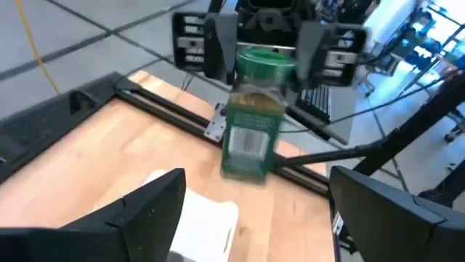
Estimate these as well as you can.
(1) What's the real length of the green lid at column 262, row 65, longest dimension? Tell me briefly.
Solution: Lengthwise, the green lid at column 262, row 65 comes in at around 4.0cm.
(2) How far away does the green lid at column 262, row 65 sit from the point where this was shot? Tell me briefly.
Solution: The camera is separated from the green lid at column 262, row 65 by 15.9cm.
